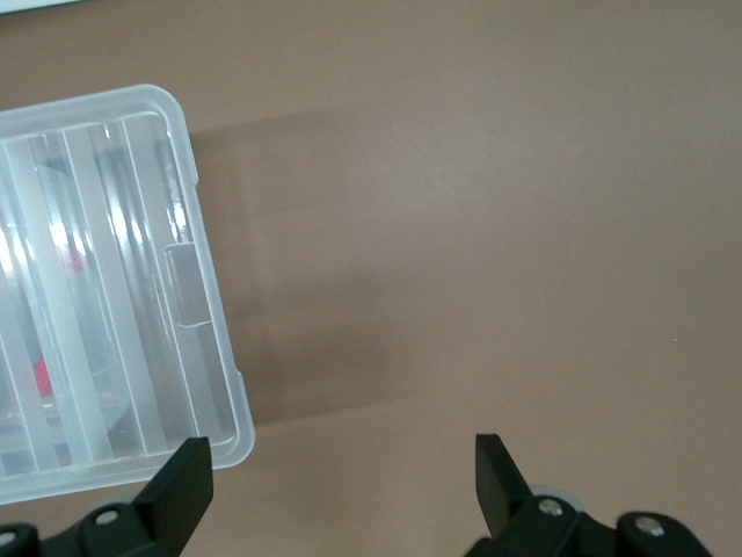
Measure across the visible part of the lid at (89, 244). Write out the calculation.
True size ≈ 40.0 cm
Opposite edges: (66, 100), (129, 480)
Apparent size = √((129 − 66)² + (480 − 100)²) = 385 px
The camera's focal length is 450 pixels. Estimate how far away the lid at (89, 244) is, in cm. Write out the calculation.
Depth = focal length × true size ÷ apparent size = 450 × 40.0 ÷ 385 = 46.8 cm
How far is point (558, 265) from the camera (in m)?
0.626
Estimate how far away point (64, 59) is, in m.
0.600
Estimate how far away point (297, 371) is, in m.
0.652
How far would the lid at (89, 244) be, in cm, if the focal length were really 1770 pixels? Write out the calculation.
Depth = focal length × true size ÷ apparent size = 1770 × 40.0 ÷ 385 = 183.9 cm
